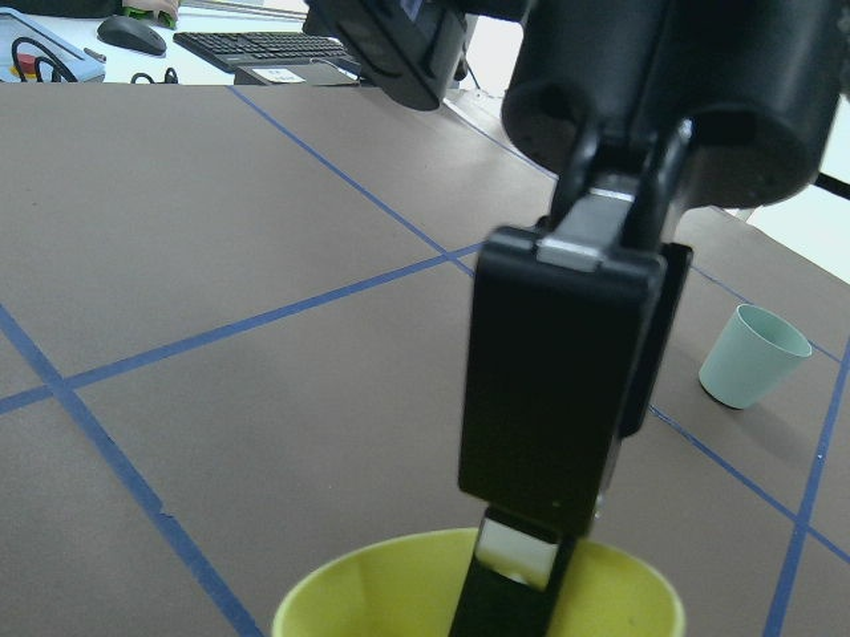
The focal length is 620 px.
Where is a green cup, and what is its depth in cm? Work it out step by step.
Location: (760, 348)
Edges: (725, 403), (782, 318)
Span in the image = √((782 - 725)² + (403 - 318)²) = 102 px
True span ≈ 10.2 cm
Distance = focal length · true span / span in the image = 620 · 10.2 / 102 = 62.0 cm
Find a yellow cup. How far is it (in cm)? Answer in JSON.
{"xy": [393, 587], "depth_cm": 16.0}
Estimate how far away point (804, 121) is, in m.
0.128
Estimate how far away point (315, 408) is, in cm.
41.6
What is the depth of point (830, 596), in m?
0.453
